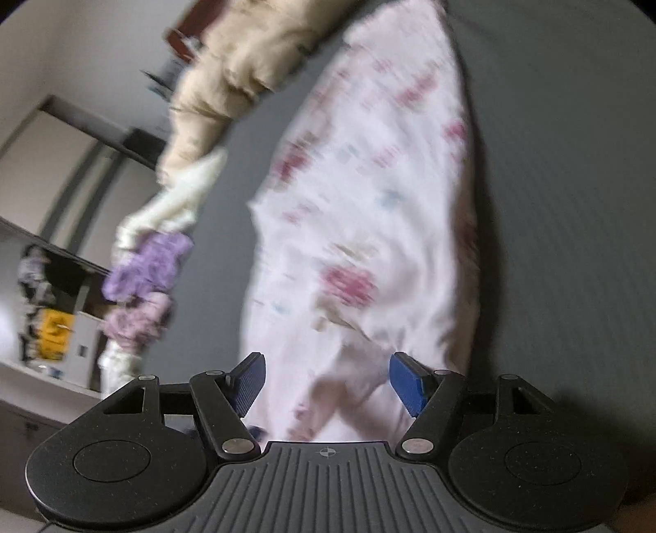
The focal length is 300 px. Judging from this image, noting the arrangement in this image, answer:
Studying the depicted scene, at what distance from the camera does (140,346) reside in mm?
563

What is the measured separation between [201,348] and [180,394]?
1.083ft

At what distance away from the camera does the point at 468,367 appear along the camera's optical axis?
154 mm

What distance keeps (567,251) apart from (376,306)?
0.119m

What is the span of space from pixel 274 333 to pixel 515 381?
0.203 metres

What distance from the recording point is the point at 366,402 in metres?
0.156

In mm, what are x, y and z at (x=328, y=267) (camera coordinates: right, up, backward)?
(0, 11, -215)

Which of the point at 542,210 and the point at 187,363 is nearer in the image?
the point at 542,210

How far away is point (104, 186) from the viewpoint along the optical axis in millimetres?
1747

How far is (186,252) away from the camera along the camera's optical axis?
57.2 centimetres

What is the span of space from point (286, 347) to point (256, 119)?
1.961 feet

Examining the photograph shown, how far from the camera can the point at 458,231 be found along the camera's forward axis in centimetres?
16.3

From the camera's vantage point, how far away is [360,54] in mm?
378

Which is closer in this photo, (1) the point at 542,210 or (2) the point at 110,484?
(2) the point at 110,484

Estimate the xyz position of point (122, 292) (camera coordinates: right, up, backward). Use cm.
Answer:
(-46.9, -2.1, -59.0)

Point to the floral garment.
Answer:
(368, 229)

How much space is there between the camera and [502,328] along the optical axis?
0.492ft

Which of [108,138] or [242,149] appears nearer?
[242,149]
